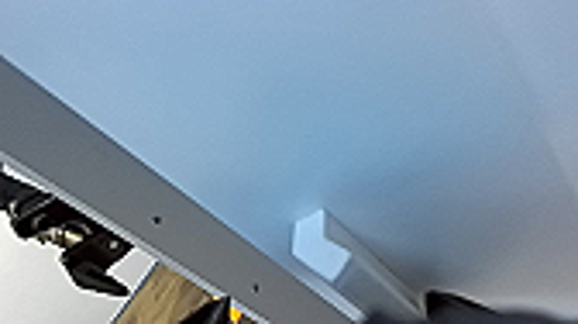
<question>depth from camera for the spot at pixel (84, 267)
Use centimeters. Tell me briefly.</question>
<answer>Roughly 34.8 cm.</answer>
<question>the depth at the spot at pixel (91, 232) in centimeters? Tell me briefly.</question>
<answer>Maybe 36.3 cm.</answer>
<question>Is the spot at pixel (73, 236) at less than 56 cm from the camera? True or false?</question>
<answer>true</answer>
